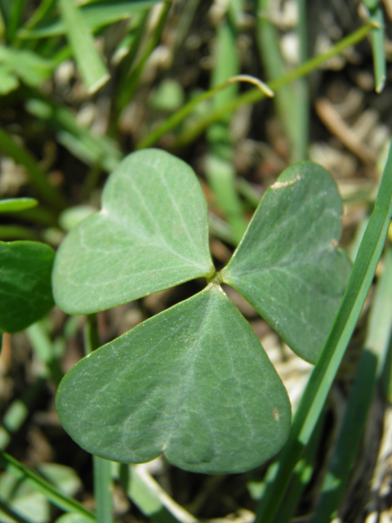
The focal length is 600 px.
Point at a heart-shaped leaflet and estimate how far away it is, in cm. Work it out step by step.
Position in the image: (180, 392)
Edges: (56, 399), (283, 387)
Span in the image = sqrt((283 - 56)^2 + (399 - 387)^2) = 227 px
Actual span ≈ 1.2 cm
Depth = focal length * actual span / span in the image = 600 * 1.2 / 227 = 3.2 cm
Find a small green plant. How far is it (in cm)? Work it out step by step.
Position in the image: (204, 333)
Edges: (126, 461), (302, 162)
Span in the image = sqrt((302 - 126)^2 + (461 - 162)^2) = 347 px
Actual span ≈ 1.9 cm
Depth = focal length * actual span / span in the image = 600 * 1.9 / 347 = 3.3 cm
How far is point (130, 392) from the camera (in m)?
0.033
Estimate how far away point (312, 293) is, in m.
0.037
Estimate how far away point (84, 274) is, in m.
0.036
